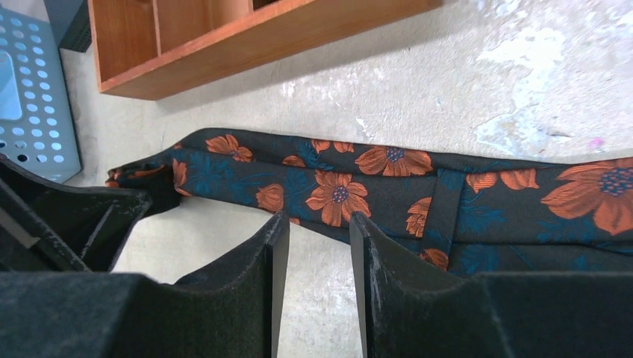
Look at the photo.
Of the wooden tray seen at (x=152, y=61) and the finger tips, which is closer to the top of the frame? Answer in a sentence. The wooden tray seen at (x=152, y=61) is closer to the top edge than the finger tips.
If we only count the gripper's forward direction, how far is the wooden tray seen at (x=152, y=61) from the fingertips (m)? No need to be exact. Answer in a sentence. The approach-axis offset between the TCP and the wooden tray is 0.12 meters.
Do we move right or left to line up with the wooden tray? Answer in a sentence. To bring the tool in line with the wooden tray, nudge it left.
